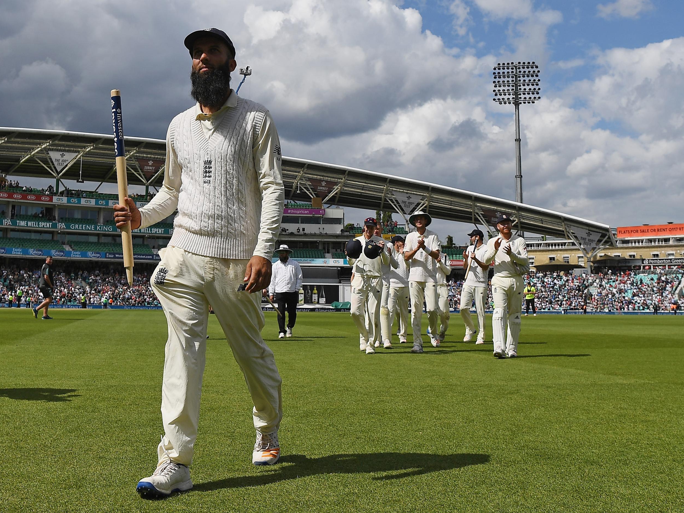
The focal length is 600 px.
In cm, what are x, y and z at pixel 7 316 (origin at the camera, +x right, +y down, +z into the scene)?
(-1345, 243, 2404)

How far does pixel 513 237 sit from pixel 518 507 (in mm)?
7705

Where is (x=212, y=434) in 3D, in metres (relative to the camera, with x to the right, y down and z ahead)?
(-0.91, 1.24, 4.18)

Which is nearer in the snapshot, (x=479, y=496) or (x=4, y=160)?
(x=479, y=496)

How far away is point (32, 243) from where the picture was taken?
56145 millimetres

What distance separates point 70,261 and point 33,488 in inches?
2430

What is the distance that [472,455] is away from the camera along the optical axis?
3.61 metres

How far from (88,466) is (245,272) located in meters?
1.37

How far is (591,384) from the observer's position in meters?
6.62

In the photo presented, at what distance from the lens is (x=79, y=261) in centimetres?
5955

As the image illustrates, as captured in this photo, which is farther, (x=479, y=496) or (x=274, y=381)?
(x=274, y=381)

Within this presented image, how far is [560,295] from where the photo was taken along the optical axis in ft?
175

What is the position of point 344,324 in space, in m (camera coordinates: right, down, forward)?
(0.09, 2.57, 22.75)

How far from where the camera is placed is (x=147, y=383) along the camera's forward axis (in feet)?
21.3

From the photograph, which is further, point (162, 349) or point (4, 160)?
point (4, 160)

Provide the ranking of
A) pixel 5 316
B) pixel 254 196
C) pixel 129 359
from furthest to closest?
pixel 5 316, pixel 129 359, pixel 254 196

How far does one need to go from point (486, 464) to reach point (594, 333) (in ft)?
49.3

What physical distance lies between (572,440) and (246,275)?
247cm

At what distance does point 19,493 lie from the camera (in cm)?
282

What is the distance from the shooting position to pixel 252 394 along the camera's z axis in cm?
358

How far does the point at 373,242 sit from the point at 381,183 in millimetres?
48255

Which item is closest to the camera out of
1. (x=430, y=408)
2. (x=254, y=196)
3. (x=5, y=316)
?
(x=254, y=196)

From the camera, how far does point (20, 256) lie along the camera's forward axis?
54176mm
